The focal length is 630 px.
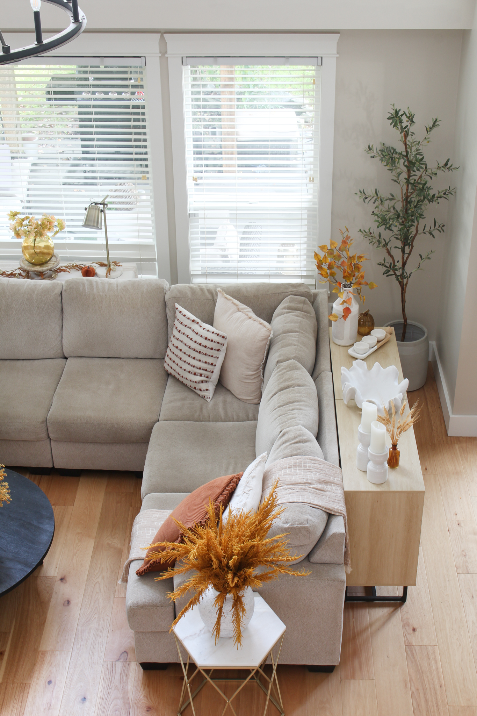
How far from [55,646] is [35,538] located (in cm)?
41

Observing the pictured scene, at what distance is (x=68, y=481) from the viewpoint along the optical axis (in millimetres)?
3281

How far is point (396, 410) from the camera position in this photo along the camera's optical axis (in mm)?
2592

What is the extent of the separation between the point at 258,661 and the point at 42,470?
74.1 inches

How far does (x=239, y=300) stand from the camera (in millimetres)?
3430

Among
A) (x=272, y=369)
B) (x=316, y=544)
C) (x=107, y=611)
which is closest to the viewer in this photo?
(x=316, y=544)

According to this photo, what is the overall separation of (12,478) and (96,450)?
49 cm

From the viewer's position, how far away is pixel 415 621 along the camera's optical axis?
2500 mm

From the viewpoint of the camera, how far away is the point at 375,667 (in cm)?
233

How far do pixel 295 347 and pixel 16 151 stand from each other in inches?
91.3

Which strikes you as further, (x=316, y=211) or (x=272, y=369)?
(x=316, y=211)

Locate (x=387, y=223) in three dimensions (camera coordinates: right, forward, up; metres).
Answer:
(0.85, 3.60, 0.77)

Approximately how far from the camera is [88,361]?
3.49 metres

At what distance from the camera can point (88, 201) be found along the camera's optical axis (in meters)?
4.10

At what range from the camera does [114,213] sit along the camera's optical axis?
4102 millimetres

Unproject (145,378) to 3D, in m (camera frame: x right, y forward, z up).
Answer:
(-0.50, 3.37, -0.11)

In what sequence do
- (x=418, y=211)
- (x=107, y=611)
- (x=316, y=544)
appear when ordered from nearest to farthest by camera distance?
(x=316, y=544) → (x=107, y=611) → (x=418, y=211)

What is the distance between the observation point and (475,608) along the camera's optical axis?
2545mm

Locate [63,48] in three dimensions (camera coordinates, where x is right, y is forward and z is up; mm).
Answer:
(-1022, 3664, 1806)

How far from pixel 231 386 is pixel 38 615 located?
137 cm

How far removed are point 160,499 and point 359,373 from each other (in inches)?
40.4

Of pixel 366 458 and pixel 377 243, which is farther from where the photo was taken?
pixel 377 243

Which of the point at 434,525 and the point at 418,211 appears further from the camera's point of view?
the point at 418,211
